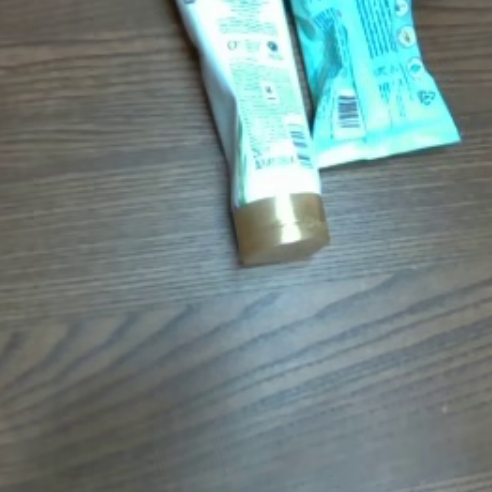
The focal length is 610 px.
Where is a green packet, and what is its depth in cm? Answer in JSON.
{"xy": [384, 117], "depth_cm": 33.9}
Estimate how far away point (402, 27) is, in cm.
34.4
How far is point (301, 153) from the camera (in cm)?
31.3
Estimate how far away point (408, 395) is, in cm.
35.2
